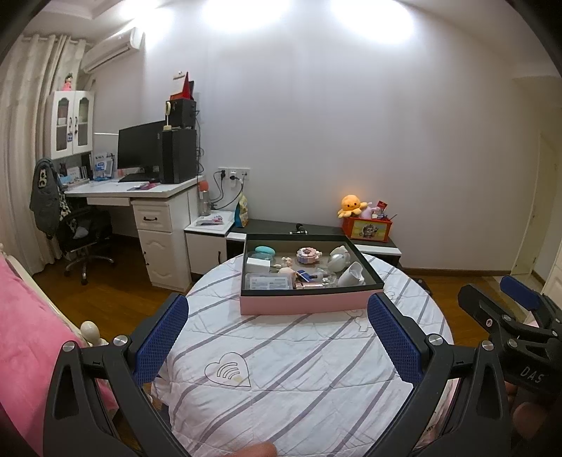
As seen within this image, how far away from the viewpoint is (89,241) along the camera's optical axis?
1.274 meters

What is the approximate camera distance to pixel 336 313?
381mm

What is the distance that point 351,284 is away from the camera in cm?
40.7

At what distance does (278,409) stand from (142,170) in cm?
190.1

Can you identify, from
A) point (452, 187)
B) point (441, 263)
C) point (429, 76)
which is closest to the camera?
point (429, 76)

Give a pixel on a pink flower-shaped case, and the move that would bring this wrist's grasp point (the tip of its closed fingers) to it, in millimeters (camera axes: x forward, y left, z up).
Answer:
(308, 256), offset (398, -81, -26)

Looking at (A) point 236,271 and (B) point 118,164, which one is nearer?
(A) point 236,271

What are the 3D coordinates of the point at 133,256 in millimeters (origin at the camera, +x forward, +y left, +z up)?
(1707, 1334, -233)

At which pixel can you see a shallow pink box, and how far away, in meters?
(309, 302), 0.368 meters

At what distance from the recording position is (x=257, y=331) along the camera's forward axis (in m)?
0.332

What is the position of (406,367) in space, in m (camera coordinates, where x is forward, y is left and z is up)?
(0.061, -0.052, -0.053)

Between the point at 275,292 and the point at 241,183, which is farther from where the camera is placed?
the point at 241,183

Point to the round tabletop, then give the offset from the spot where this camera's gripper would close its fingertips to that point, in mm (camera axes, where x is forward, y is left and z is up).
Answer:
(302, 380), offset (117, -38, -171)

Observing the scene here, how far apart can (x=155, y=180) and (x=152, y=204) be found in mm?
314

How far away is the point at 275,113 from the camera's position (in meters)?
1.362

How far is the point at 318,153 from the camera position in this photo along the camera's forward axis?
144.0cm

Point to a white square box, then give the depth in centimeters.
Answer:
(258,265), 43.2 centimeters

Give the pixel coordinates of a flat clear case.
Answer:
(269, 281)

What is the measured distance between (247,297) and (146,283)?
4.738ft

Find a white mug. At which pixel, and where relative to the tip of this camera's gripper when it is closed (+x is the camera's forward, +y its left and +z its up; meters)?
[351, 275], offset (0.275, -0.151, -0.052)

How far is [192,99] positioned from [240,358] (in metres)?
1.573

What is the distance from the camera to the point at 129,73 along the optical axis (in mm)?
1264

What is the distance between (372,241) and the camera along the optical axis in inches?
55.02
